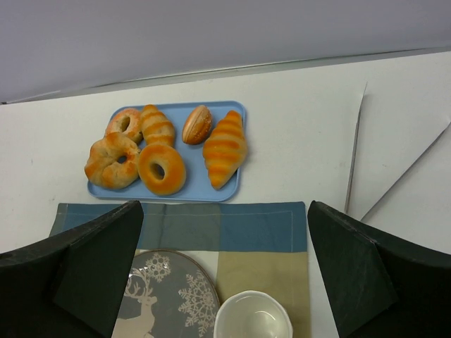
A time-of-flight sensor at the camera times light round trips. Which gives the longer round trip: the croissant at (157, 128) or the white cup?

The croissant

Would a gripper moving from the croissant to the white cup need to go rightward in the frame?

Yes

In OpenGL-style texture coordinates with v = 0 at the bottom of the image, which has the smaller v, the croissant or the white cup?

The white cup

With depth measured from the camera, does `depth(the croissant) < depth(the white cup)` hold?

No

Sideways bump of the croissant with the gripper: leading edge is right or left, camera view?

Left

